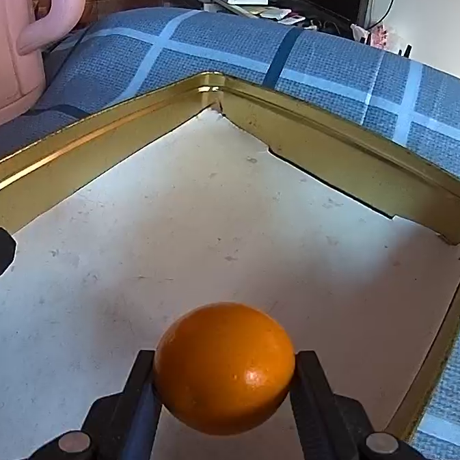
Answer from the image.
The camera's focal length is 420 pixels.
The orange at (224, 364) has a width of 3.5 cm.
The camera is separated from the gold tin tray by 23.4 cm.
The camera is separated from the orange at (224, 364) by 9.6 cm.
